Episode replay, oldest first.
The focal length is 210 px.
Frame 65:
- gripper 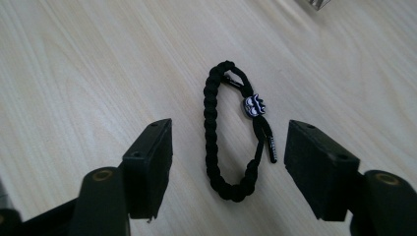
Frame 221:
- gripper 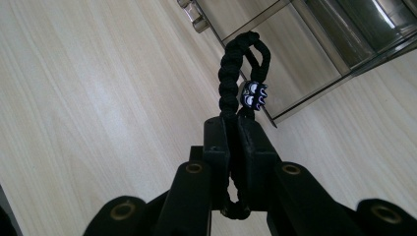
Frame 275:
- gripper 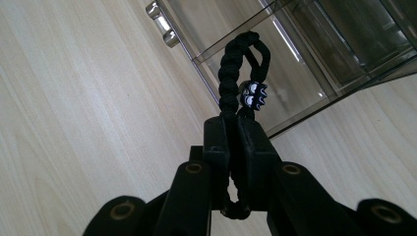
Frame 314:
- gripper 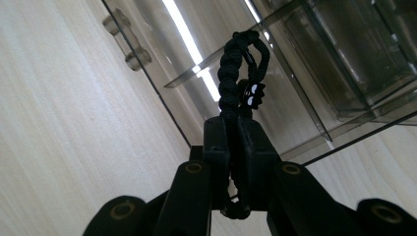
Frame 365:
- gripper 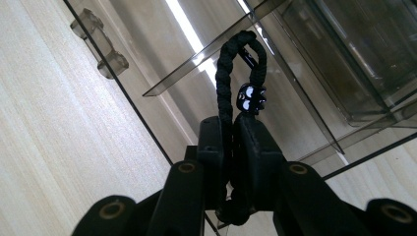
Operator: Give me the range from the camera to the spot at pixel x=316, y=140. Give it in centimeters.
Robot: 13.7 centimeters
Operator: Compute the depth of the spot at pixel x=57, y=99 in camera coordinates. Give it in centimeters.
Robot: 14.0 centimeters
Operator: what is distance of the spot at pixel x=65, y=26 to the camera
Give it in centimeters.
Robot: 13.9 centimeters
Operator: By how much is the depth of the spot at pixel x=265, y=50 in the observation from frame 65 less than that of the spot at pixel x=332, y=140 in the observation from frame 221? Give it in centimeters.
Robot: 3.7 centimeters
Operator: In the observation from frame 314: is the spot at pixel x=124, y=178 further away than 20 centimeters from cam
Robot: no
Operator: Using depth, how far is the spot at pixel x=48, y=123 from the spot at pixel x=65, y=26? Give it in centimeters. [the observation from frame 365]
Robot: 6.5 centimeters
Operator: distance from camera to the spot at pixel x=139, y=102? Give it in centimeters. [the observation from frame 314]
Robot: 15.6 centimeters
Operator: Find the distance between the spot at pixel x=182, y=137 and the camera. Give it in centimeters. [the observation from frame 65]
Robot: 14.4 centimeters
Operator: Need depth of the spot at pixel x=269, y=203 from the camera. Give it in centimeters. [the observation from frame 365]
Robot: 6.9 centimeters
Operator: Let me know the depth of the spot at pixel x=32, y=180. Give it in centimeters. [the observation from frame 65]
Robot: 14.1 centimeters
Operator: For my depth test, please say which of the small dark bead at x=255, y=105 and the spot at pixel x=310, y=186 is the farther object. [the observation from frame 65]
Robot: the small dark bead at x=255, y=105
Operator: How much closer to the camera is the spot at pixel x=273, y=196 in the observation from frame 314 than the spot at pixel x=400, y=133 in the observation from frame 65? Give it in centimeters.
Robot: 7.7 centimeters
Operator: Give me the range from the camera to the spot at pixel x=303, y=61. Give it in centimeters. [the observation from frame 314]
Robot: 15.5 centimeters
